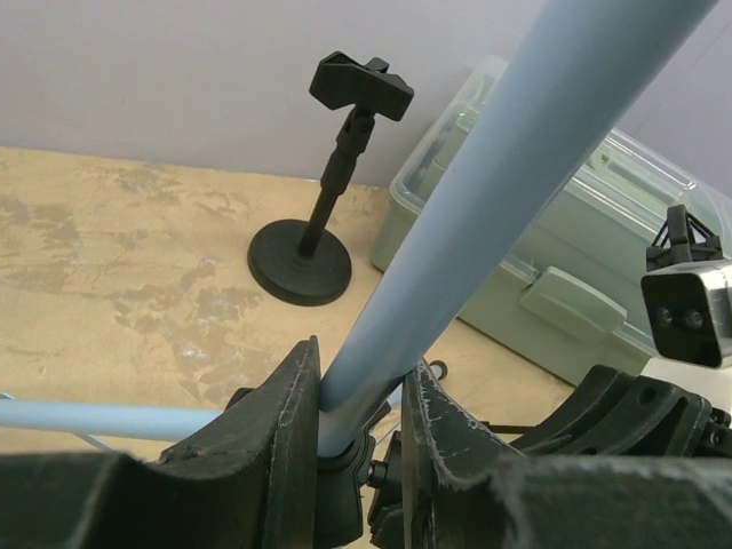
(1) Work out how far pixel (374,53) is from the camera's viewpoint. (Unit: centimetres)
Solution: ~53.2 cm
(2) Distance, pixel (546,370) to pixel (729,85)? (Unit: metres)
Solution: ~0.447 m
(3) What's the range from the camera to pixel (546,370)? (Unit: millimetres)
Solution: ~553 mm
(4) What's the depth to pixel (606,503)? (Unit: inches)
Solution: ~1.2 in
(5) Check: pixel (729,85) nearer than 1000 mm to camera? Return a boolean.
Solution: True
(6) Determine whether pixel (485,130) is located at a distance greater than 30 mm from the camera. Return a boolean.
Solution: True
